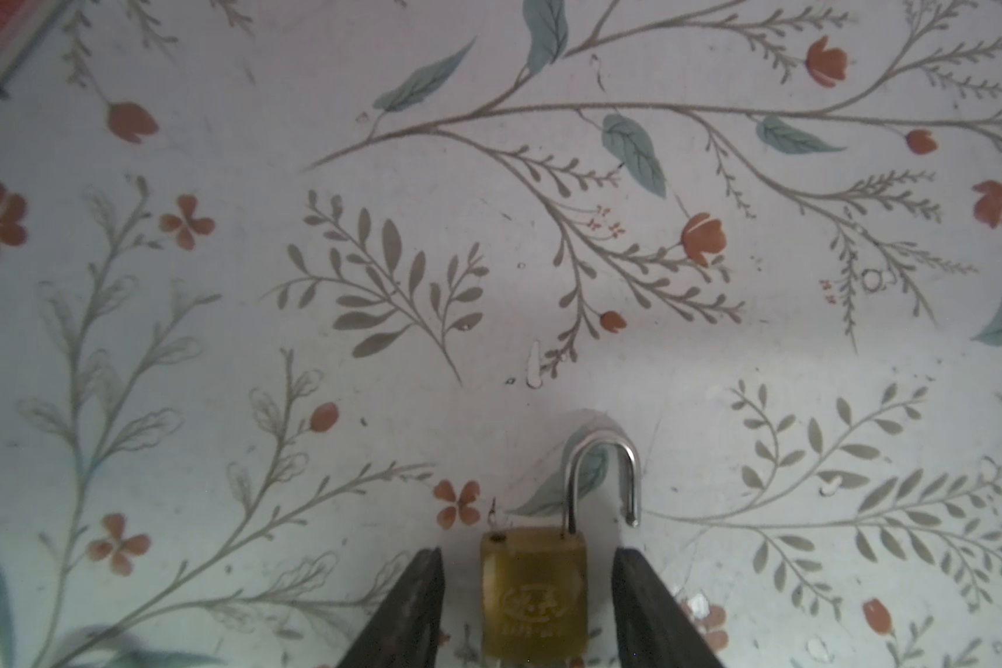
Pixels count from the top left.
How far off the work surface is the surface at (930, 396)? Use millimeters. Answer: 0
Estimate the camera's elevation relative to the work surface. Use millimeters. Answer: 99
